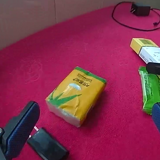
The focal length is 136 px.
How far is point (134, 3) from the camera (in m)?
0.439
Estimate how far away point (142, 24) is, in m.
0.404
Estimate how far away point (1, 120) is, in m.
0.151
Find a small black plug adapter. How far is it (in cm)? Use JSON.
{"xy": [48, 146], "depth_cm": 12.1}
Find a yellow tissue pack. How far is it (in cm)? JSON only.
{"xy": [76, 96], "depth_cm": 16.1}
